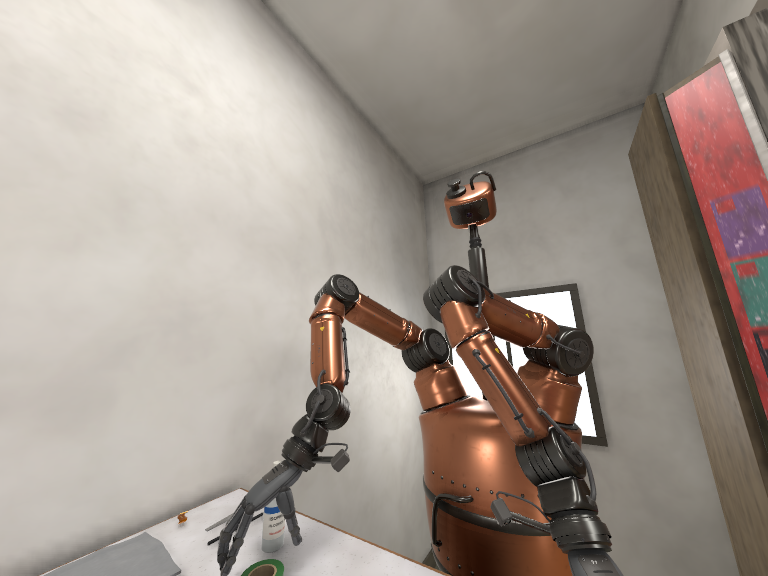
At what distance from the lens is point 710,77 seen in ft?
2.457

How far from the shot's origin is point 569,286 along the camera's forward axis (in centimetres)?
156.7

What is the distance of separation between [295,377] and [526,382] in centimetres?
70.9

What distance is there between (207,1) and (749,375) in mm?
1827

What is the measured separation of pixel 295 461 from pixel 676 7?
6.764 feet

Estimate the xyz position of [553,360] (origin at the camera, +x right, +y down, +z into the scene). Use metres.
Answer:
(0.379, 0.162, 0.613)

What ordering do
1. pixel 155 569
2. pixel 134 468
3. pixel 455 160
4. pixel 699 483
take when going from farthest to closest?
pixel 455 160 > pixel 699 483 > pixel 134 468 > pixel 155 569

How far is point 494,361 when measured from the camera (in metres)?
0.443

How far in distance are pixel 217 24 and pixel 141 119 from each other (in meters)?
0.490

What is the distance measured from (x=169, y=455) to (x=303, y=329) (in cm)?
48.1

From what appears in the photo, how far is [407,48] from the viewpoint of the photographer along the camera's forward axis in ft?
4.062

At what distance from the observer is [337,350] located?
1.891 ft

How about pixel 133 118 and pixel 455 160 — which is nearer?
pixel 133 118

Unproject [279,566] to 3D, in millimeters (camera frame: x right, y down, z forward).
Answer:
(-161, 430, 423)

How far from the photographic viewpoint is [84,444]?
519 millimetres

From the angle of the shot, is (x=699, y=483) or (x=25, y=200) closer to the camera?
(x=25, y=200)

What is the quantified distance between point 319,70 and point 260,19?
310 millimetres

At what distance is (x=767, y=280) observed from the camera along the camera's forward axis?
641mm

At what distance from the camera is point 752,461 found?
660mm

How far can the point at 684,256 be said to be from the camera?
82.0cm

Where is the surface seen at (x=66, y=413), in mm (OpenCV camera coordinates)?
(-587, 232, 506)

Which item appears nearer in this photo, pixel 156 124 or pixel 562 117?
pixel 156 124

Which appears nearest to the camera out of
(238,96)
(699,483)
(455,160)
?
(238,96)
